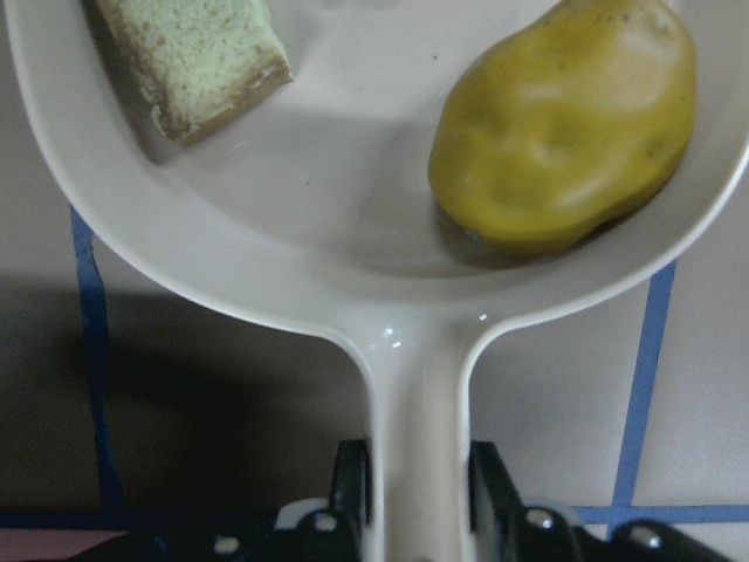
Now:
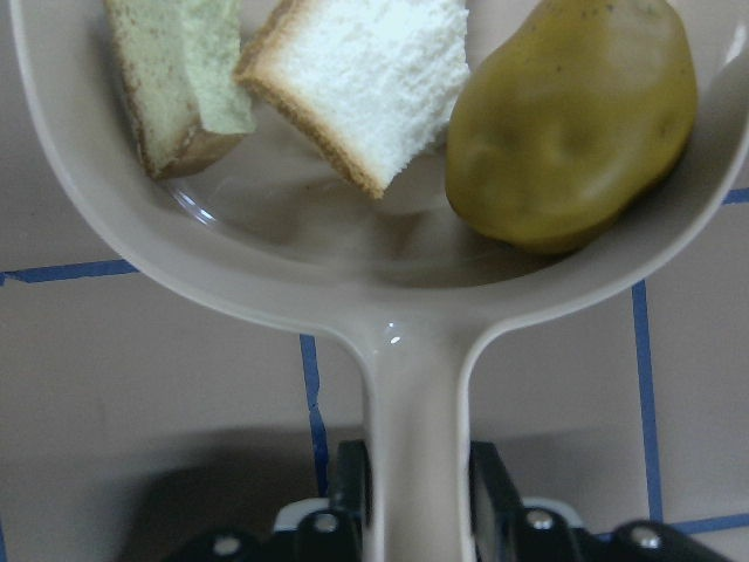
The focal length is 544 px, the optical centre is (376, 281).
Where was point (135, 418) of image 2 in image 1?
out of view
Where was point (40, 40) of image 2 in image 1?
out of view
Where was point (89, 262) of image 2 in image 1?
out of view
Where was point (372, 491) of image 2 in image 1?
moved
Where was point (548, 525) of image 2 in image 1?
on the gripper
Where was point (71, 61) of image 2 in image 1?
out of view
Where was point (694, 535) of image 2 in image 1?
[673, 524]
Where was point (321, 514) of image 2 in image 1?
on the gripper
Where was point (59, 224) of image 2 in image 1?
out of view
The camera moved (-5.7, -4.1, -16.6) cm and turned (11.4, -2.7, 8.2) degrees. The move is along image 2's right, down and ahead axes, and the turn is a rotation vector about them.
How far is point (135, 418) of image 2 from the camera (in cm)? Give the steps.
Same point in image 1: out of view, so can't triangulate
Depth by eye ≈ 38.4 cm
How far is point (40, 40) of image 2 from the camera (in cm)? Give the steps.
Same point in image 1: out of view, so can't triangulate
Depth by eye ≈ 15.0 cm
